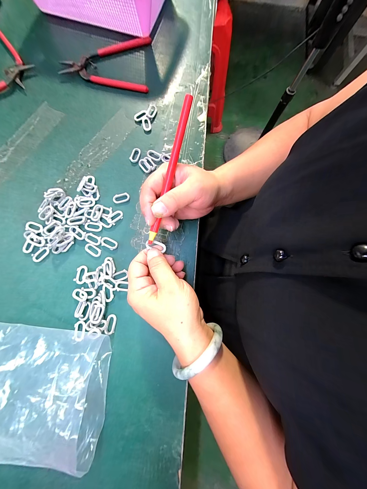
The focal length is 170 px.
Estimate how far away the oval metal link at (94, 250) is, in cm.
24.7
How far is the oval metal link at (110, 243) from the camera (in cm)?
24.9
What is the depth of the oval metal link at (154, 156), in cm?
27.7
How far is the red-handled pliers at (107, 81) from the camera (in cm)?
30.4
